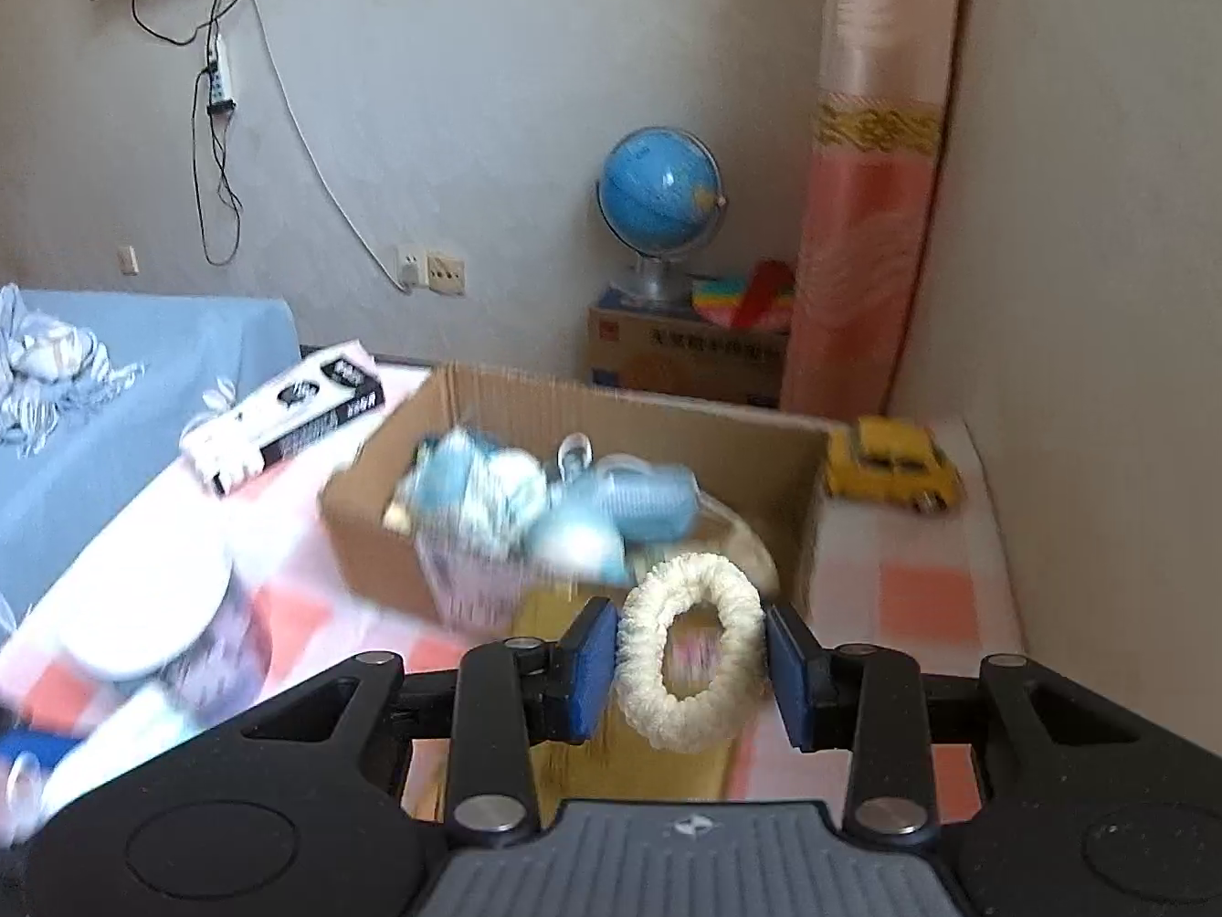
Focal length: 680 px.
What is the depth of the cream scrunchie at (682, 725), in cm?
14.0
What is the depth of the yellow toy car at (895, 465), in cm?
44.0
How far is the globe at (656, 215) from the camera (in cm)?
108.6
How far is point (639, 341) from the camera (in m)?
1.082
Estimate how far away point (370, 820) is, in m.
0.051
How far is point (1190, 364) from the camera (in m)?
0.214
